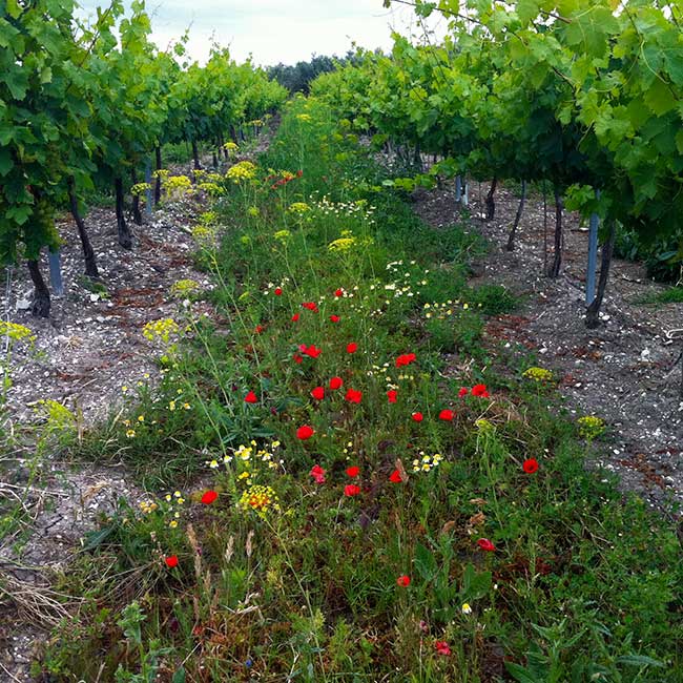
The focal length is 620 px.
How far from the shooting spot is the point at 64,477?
3.10 m

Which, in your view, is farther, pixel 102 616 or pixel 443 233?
pixel 443 233

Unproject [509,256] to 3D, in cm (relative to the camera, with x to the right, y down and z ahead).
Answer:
(181, -92, 676)

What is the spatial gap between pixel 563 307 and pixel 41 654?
454cm

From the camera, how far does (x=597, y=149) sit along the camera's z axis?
3.63 m

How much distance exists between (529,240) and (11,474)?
617cm

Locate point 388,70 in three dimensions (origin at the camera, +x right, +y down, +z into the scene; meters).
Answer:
(0.70, -4.04, 9.33)

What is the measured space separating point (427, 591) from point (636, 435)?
1758 millimetres

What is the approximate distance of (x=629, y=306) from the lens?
18.4 ft

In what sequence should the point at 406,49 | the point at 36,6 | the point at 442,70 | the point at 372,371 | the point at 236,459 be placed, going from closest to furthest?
the point at 236,459 < the point at 372,371 < the point at 36,6 < the point at 442,70 < the point at 406,49

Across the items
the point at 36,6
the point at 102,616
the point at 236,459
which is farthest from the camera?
the point at 36,6

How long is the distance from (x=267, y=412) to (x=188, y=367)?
31.6 inches

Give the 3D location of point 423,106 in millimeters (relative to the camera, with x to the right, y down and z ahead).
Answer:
(870, -2477, 6586)

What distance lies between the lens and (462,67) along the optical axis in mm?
6727

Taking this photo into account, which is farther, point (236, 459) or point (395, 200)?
point (395, 200)

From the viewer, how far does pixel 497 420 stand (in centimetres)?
351

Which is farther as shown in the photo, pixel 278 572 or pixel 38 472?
pixel 38 472

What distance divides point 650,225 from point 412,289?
2.11 m

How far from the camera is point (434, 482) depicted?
3.04 m

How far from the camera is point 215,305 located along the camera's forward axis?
5660 mm

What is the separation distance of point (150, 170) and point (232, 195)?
1510mm

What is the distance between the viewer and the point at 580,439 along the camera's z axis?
3455 millimetres

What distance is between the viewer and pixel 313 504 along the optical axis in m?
3.07
